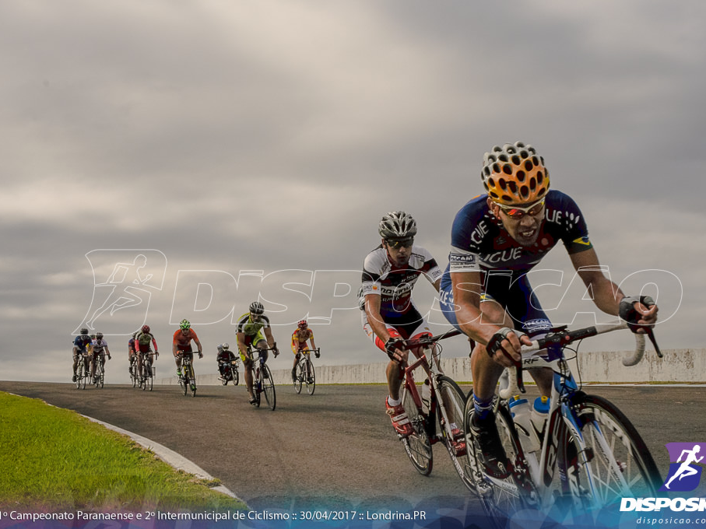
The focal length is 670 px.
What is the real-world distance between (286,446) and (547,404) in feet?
18.0

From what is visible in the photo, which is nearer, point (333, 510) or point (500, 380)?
point (500, 380)

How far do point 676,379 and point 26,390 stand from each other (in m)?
22.8

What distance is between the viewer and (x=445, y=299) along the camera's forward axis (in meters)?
4.90

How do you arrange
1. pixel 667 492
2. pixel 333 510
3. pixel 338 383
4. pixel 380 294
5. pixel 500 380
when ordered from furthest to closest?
pixel 338 383 → pixel 380 294 → pixel 333 510 → pixel 500 380 → pixel 667 492

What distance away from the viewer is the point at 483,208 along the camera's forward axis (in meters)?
4.21

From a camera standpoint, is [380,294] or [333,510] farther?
[380,294]

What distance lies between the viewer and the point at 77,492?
5.99m

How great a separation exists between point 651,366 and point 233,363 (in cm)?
1406

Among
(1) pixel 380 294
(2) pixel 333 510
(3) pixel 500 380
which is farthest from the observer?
(1) pixel 380 294

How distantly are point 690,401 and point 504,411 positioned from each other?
9.82 meters

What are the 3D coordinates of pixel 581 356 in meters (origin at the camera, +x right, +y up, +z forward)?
(7.63, -3.09, 22.20)

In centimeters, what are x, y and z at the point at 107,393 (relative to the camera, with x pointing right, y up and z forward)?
(-790, -416, 2183)

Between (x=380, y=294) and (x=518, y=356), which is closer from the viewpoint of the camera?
(x=518, y=356)

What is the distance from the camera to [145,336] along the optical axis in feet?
82.5

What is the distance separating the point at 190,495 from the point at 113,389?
21087 mm

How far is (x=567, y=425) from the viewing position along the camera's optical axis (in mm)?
3610

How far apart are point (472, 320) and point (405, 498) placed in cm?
243

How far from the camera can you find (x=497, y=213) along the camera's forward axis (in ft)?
13.0

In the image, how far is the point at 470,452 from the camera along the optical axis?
471cm

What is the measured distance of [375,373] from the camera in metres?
29.2

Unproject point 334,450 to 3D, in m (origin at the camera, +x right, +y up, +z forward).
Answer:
(-0.23, -2.32, 8.33)

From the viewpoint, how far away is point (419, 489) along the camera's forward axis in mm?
6037
